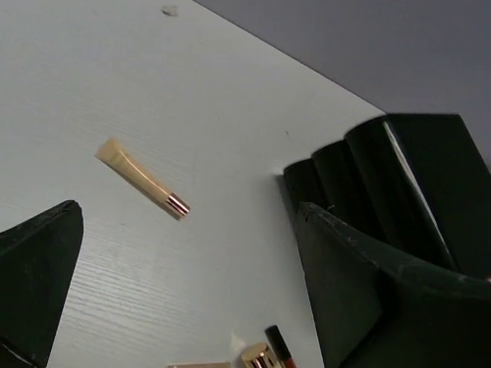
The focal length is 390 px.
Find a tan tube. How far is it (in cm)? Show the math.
Pixel: (112, 153)
Edge pixels: (103, 145), (180, 217)
Apparent span = sqrt((180 - 103)^2 + (217 - 145)^2) = 105 px
True span: about 12.5 cm
Depth = focal length * true span / apparent span = 390 * 12.5 / 105 = 46.4 cm
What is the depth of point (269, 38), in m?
0.671
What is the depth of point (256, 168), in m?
0.548
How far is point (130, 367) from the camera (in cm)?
37.4
